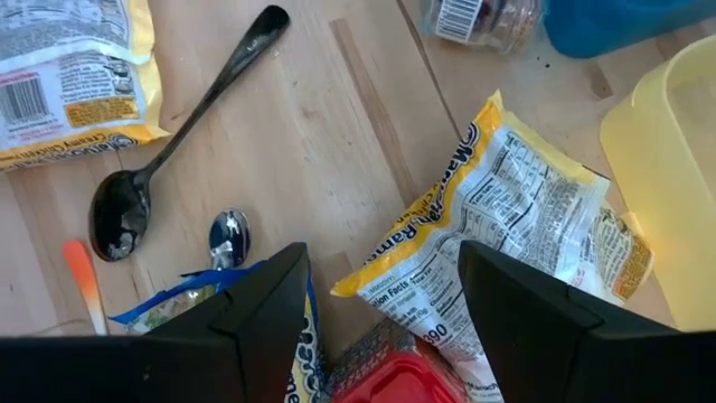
Question: is the black spoon at (120,202) more right than the gripper fingers
Answer: Nope.

Question: Are my finger tips less than 0.052 m off from the ramen packet at (516,199)?
Answer: Nope.

Question: Is the gripper going to be short of the black spoon at (120,202) even after moving 0.3 m in the direction it points?
Answer: Nope.

